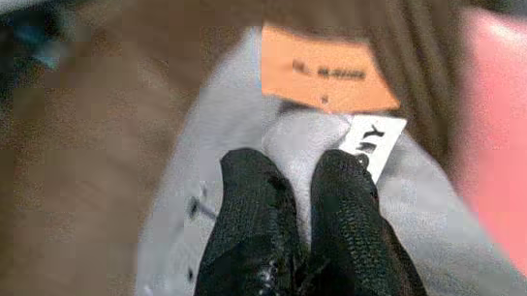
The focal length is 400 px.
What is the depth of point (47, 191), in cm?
33.5
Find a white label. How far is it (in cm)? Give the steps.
Pixel: (372, 136)
Edge pixels: (349, 130), (390, 151)
Apparent size = √((390 − 349)² + (151 − 130)²) = 46 px
True size ≈ 1.3 cm
Distance from the camera = focal length × true size ÷ apparent size = 400 × 1.3 ÷ 46 = 11.3 cm
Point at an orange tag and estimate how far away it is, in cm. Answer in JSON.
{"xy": [326, 75], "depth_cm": 13.6}
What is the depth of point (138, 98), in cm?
39.5
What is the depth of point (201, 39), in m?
0.414
